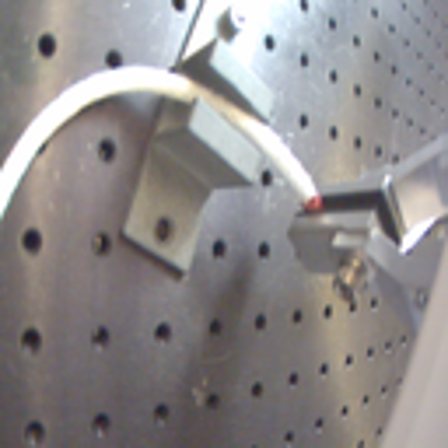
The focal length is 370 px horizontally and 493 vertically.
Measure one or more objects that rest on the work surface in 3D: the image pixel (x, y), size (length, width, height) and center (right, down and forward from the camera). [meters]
1. gray metal bracket: [194, 155]; [0.040, 0.029, 0.029]; [-0.012, -0.009, 0.128] m

